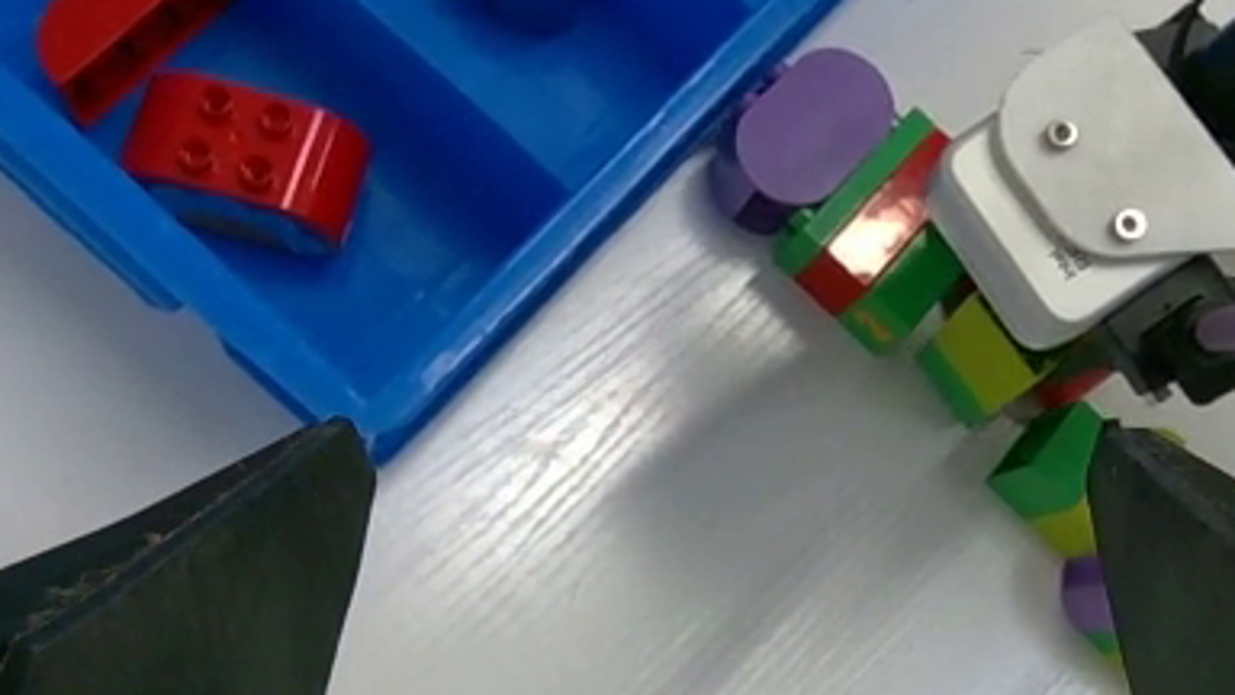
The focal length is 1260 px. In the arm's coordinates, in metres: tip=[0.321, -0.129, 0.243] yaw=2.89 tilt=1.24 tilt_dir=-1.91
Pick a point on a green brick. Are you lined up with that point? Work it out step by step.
Green brick: at (815, 233)
Going straight down, the gripper lands at: (539, 645)
Gap right in the image ~ 0.075 m
Gap up in the image ~ 0.123 m
Image right, in the arm's axes = (cos(yaw), sin(yaw)) = (cos(2.89), sin(2.89)) = (-0.969, 0.249)
Image up, in the arm's axes = (-sin(yaw), cos(yaw)) = (-0.249, -0.969)
Move = gap right * image right + gap up * image up = 0.075 * (-0.969, 0.249) + 0.123 * (-0.249, -0.969) = (-0.103, -0.101) m
New position = tip + move = (0.321, -0.129) + (-0.103, -0.101) = (0.218, -0.230) m
Distance to move = sqrt((-0.103)**2 + (-0.101)**2) = 0.144 m
Lined up (within 0.02 m)? 0.144 >= 0.02, so no
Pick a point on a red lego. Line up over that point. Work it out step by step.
Red lego: at (258, 168)
Going straight down, the gripper lands at: (539, 645)
Gap right in the image ~ -0.087 m
Gap up in the image ~ 0.117 m
Image right, in the arm's axes = (cos(yaw), sin(yaw)) = (cos(2.89), sin(2.89)) = (-0.969, 0.249)
Image up, in the arm's axes = (-sin(yaw), cos(yaw)) = (-0.249, -0.969)
Move = gap right * image right + gap up * image up = -0.087 * (-0.969, 0.249) + 0.117 * (-0.249, -0.969) = (0.055, -0.135) m
New position = tip + move = (0.321, -0.129) + (0.055, -0.135) = (0.376, -0.264) m
Distance to move = sqrt(0.055**2 + (-0.135)**2) = 0.146 m
Lined up already (within 0.02 m)? 0.146 >= 0.02, so no
